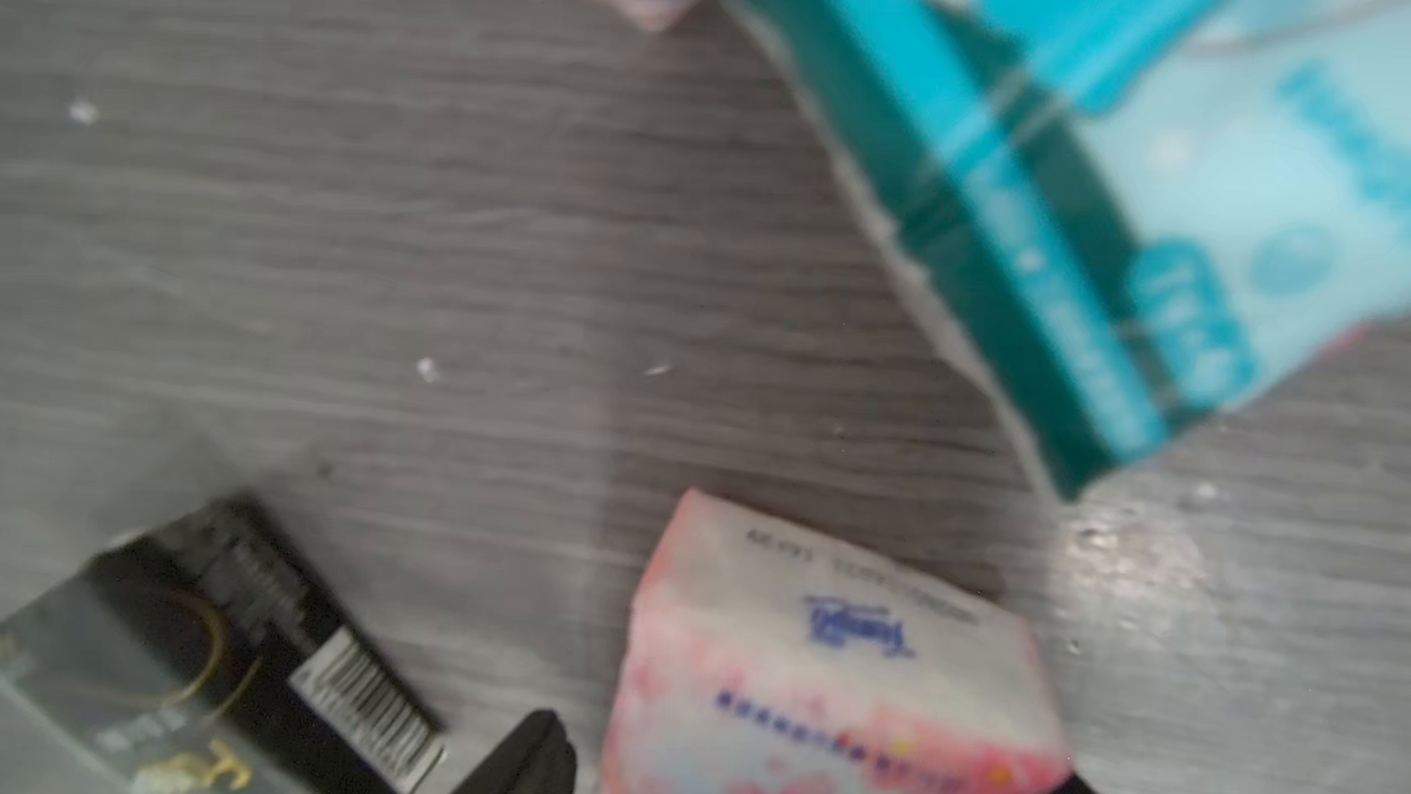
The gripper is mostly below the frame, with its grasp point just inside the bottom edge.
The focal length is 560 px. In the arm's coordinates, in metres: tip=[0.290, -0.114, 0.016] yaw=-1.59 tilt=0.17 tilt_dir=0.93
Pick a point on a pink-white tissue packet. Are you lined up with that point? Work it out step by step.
Pink-white tissue packet: pixel (836, 740)
Going straight down, the gripper lands at: (757, 744)
Error right in the picture: about 0.012 m
Error up in the picture: about 0.031 m
Picture right, in the arm's axes = (cos(yaw), sin(yaw)) = (cos(-1.59), sin(-1.59)) = (-0.019, -1.000)
Picture up, in the arm's axes = (-sin(yaw), cos(yaw)) = (1.000, -0.019)
Move = error right * picture right + error up * picture up = 0.012 * (-0.019, -1.000) + 0.031 * (1.000, -0.019) = (0.031, -0.013) m
Goal = tip + move = (0.290, -0.114) + (0.031, -0.013) = (0.321, -0.127) m
Length of the move = sqrt(0.031^2 + (-0.013)^2) = 0.034 m
Lined up (within 0.02 m)? 0.034 >= 0.02, so no
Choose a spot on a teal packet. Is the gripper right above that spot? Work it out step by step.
Teal packet: pixel (1136, 239)
Going straight down, the gripper lands at: (757, 744)
Error right in the picture: about 0.031 m
Error up in the picture: about 0.079 m
Picture right, in the arm's axes = (cos(yaw), sin(yaw)) = (cos(-1.59), sin(-1.59)) = (-0.019, -1.000)
Picture up, in the arm's axes = (-sin(yaw), cos(yaw)) = (1.000, -0.019)
Move = error right * picture right + error up * picture up = 0.031 * (-0.019, -1.000) + 0.079 * (1.000, -0.019) = (0.078, -0.033) m
Goal = tip + move = (0.290, -0.114) + (0.078, -0.033) = (0.368, -0.147) m
Length of the move = sqrt(0.078^2 + (-0.033)^2) = 0.085 m
Lined up (within 0.02 m)? 0.085 >= 0.02, so no
